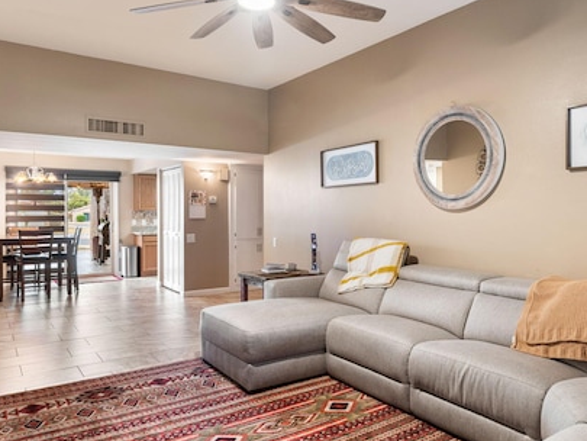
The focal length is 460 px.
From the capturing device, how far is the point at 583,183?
2815 millimetres

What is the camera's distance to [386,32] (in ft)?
13.2

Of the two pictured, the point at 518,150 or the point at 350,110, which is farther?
the point at 350,110

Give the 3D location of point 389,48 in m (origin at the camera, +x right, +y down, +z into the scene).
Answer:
(0.90, -1.60, 4.16)

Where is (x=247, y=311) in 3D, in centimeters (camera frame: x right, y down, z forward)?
(-36, 71, 366)

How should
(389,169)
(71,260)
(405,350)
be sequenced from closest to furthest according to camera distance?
1. (405,350)
2. (389,169)
3. (71,260)

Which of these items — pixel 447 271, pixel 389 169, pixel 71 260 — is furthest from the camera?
pixel 71 260

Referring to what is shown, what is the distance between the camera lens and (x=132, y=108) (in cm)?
491

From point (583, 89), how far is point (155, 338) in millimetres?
4307

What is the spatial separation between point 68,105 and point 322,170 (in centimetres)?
266

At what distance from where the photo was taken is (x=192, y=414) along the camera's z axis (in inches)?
117

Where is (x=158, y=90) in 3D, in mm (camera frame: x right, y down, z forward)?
(-1488, -1444, 5059)

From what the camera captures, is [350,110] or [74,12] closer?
[74,12]

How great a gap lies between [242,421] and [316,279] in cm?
177

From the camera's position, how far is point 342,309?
12.4 feet

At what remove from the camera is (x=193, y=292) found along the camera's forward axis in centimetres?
718

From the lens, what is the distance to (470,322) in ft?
9.90

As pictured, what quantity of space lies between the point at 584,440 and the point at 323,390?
1.86 meters

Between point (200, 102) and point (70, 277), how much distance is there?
385cm

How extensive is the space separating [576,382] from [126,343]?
3.91 m

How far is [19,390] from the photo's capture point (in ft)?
11.3

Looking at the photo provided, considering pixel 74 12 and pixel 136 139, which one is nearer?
pixel 74 12

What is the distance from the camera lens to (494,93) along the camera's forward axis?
328 centimetres
